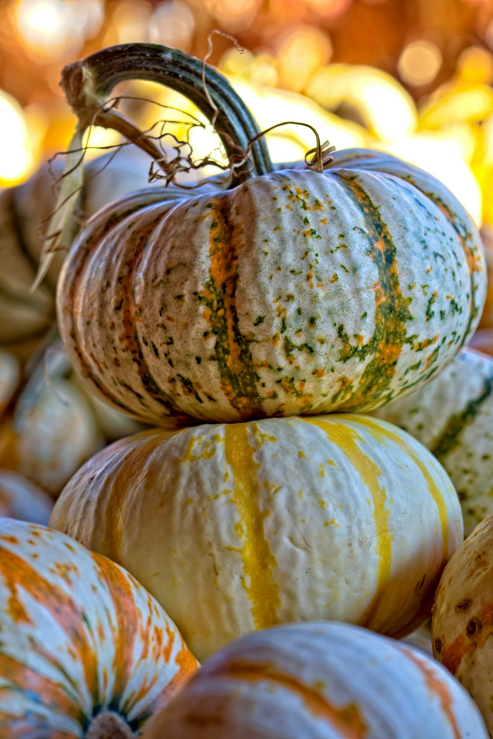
Query: Edge to edge, how wide is the pumpkin @ x=264, y=275, in millimetres? Tell me briefly.
Result: Roughly 124 millimeters.
Query: Need depth of the pumpkin stem @ x=175, y=76 from the camera. Use millimetres. Tell me briefly.
Result: 349 millimeters from the camera.
Query: Please estimate how far the pumpkin @ x=264, y=275 lies from the pumpkin stem @ x=175, y=76. Use millimetres. Tell me briefly.
Result: They're about 84 millimeters apart.
